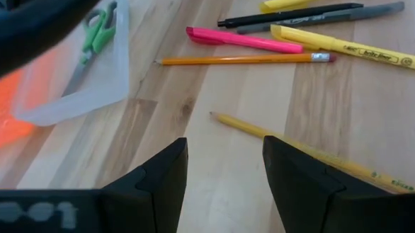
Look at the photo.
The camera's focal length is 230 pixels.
(1) Along the approach direction, how far is the yellow pen seen at [351, 48] past the fingertips?
Solution: roughly 10.7 cm
(2) How much farther forward along the approach axis is the orange lid seen at [3, 116] than the fingertips?
Solution: roughly 18.6 cm
(3) How would you describe where the black pen seen at [290, 15] is, relative to the fingers, on all three gripper axes?
Solution: 7.6 cm to the right, 6.4 cm up, 15.9 cm forward
(4) From the tips of the fingers, how far is it to the pink pen seen at [242, 41]?
Solution: roughly 16.2 cm
(5) In the camera's picture, would you move the gripper up or down to point at the yellow pen seen at [351, 48]?
Solution: up
(6) Do you know how far the fingertips are from the orange pencil seen at [245, 59]?
Solution: roughly 14.3 cm
(7) You're trying to reach the yellow pen seen at [351, 48]. Move left or right?
Solution: right
